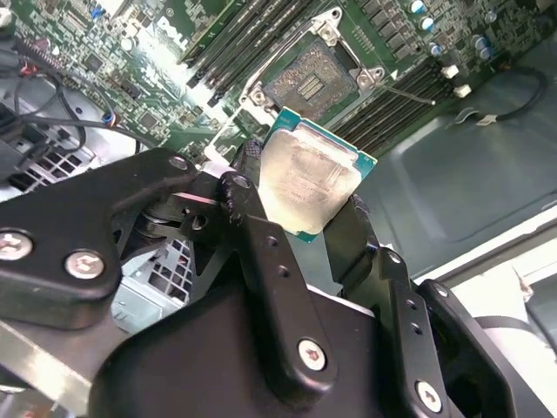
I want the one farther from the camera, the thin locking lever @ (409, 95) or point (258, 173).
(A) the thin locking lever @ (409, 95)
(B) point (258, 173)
A
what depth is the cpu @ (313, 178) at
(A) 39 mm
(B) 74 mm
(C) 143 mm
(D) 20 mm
C
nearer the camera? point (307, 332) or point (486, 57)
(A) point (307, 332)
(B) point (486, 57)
A
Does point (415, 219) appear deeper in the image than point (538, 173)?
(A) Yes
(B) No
A
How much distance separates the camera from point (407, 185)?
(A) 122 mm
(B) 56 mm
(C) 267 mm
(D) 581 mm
C
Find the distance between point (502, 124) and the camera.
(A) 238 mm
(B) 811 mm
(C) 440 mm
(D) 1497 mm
A
